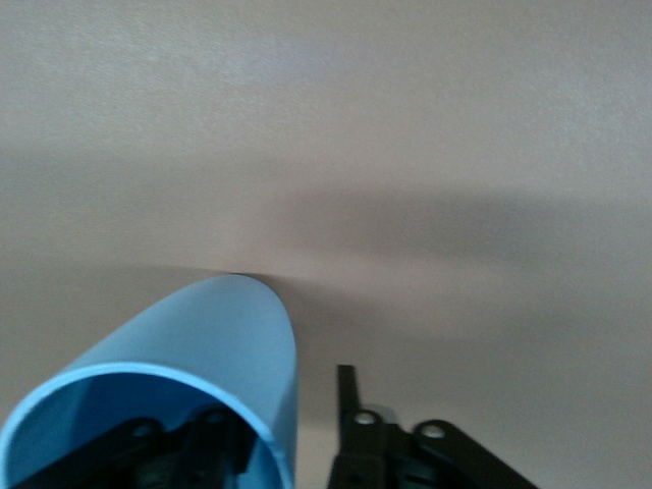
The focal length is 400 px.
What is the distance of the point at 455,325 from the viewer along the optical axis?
205 mm

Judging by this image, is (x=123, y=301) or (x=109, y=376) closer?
(x=109, y=376)

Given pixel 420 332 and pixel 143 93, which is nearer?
pixel 143 93

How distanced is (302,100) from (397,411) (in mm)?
170

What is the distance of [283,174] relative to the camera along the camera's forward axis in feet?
0.608

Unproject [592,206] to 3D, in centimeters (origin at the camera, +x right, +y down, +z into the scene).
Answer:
(12.8, -1.9, 18.9)

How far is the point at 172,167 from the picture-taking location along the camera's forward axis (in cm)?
18.4

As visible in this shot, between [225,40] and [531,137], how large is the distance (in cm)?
14.4

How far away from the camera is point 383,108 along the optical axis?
0.178 metres

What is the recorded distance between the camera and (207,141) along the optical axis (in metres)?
0.181

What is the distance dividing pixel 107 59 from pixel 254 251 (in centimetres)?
10.7

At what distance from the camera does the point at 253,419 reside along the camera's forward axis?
96mm

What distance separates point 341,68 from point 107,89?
0.106 m

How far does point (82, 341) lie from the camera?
0.679 ft

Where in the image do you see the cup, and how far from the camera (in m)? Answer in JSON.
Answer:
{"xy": [220, 345], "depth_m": 0.112}

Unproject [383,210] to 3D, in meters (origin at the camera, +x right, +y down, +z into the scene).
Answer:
(0.026, -0.017, 0.190)

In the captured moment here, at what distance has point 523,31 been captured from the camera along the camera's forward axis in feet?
0.557
